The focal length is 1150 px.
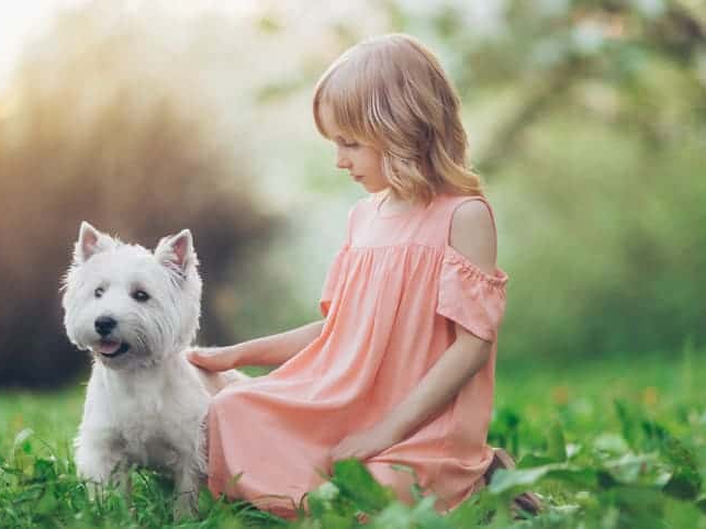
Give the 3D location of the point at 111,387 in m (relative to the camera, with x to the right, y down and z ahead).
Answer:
(-0.64, 0.33, 3.05)

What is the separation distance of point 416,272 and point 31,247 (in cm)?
652

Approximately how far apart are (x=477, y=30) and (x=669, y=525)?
6741mm

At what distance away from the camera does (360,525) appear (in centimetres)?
275

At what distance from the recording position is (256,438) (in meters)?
2.99

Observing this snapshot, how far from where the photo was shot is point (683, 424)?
4.74 m

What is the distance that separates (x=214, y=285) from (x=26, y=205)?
70.9 inches

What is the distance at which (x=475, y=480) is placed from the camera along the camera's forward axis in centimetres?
304

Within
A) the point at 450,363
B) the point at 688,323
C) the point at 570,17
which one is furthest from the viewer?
the point at 688,323

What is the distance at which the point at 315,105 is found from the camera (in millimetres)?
3125

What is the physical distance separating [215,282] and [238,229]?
55 cm

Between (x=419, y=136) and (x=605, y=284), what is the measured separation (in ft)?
30.3

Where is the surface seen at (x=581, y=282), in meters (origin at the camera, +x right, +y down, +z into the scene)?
(2.38, 0.19, 11.99)

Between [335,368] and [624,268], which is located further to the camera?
[624,268]

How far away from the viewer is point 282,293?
10.6 metres

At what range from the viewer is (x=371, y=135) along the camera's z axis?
3026 mm

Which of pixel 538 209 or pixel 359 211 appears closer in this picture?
pixel 359 211

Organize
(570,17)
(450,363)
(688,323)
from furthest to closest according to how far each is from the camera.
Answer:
(688,323) → (570,17) → (450,363)

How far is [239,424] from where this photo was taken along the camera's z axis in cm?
300

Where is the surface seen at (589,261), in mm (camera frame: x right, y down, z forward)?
(2470, -29, 12029)

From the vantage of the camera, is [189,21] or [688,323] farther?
[688,323]

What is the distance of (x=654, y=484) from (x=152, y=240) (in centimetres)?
671

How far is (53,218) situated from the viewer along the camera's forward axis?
356 inches
